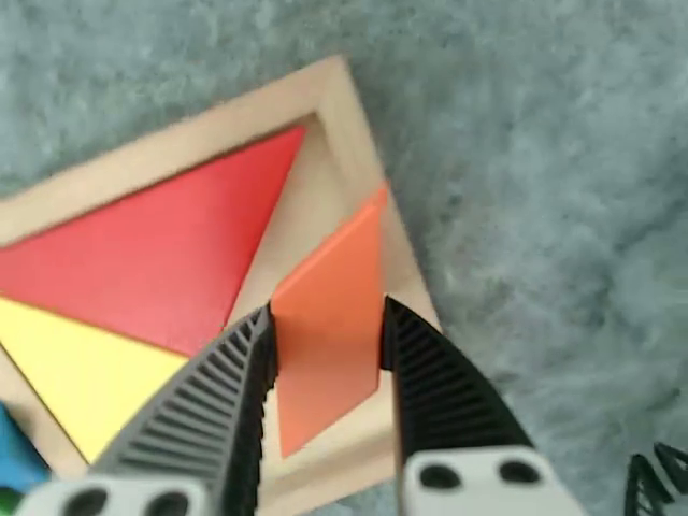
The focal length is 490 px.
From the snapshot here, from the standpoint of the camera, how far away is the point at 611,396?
150 mm

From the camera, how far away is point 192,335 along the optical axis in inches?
5.06

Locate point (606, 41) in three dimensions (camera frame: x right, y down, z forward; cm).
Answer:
(6.3, -4.9, 11.3)

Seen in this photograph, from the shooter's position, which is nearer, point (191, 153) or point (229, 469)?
point (229, 469)

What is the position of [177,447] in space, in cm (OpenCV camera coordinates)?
(-2.5, 3.1, 7.9)

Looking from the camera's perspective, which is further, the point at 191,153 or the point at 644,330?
the point at 644,330

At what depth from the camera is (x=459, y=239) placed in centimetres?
13.1

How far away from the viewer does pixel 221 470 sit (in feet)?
0.244

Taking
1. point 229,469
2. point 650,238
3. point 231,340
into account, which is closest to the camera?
point 229,469

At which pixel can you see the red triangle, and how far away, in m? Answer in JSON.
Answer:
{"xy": [151, 253], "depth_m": 0.120}

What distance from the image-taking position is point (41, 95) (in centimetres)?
11.4

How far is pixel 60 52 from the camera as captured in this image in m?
0.111

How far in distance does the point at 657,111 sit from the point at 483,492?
10.3 centimetres

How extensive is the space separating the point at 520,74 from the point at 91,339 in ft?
0.413

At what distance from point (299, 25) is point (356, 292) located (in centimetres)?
6.1

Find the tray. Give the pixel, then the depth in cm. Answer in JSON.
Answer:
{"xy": [360, 140], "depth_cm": 11.3}

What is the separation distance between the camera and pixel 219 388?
91 millimetres

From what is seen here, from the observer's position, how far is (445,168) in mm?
123
